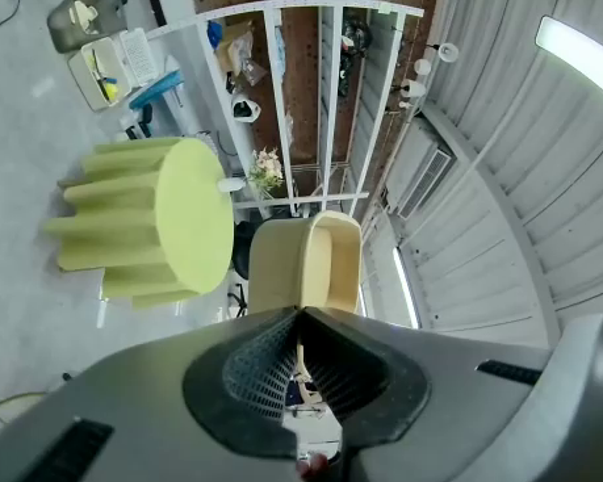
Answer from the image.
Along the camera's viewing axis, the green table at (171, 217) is fifty-five centimetres out.
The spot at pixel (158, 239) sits forty-nine centimetres from the camera.
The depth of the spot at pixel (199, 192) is seventy-two centimetres.
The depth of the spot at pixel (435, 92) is one hundred eighty-six centimetres.
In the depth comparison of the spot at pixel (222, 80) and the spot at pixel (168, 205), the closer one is the spot at pixel (168, 205).
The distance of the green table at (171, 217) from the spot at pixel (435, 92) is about three hundred ten centimetres.
